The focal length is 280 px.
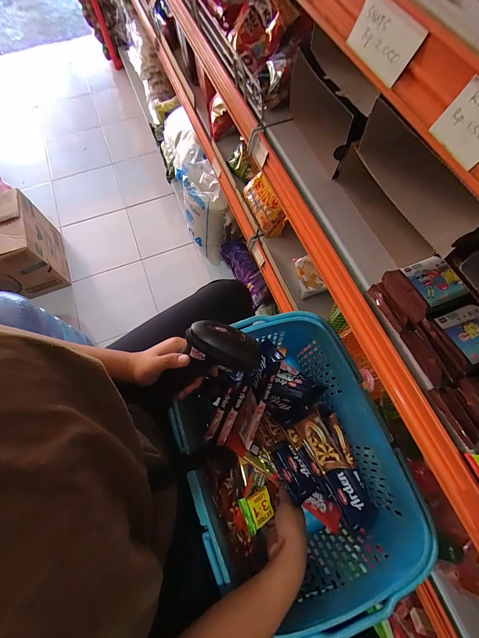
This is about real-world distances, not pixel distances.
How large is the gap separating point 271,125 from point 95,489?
0.489 m

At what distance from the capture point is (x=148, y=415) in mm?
398

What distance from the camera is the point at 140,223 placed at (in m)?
1.394

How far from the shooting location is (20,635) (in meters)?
0.126

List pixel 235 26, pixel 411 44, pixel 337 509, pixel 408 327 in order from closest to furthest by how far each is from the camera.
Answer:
pixel 411 44, pixel 408 327, pixel 235 26, pixel 337 509

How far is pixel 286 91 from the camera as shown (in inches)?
15.71

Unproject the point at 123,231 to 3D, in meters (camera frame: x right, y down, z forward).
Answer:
(-0.609, -0.459, 1.493)

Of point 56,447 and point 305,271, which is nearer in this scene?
point 56,447

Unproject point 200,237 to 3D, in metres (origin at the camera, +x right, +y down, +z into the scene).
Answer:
(-0.138, -0.289, 1.006)

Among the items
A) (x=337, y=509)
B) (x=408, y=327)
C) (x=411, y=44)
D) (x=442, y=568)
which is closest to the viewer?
(x=411, y=44)

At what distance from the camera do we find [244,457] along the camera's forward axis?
1.625 ft

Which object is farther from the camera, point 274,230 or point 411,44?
point 274,230

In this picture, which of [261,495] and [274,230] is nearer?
[261,495]

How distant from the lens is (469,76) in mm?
143

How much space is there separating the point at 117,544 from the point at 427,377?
29.3cm

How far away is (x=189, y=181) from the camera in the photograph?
91.2 cm

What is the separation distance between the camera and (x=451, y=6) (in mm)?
143

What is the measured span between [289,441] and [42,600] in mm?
414

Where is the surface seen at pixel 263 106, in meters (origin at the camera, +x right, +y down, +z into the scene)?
(0.033, -0.299, 0.400)

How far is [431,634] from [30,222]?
1543 millimetres

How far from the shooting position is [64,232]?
1.467m

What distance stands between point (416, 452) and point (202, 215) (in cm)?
81.8

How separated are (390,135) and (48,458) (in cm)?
41.2
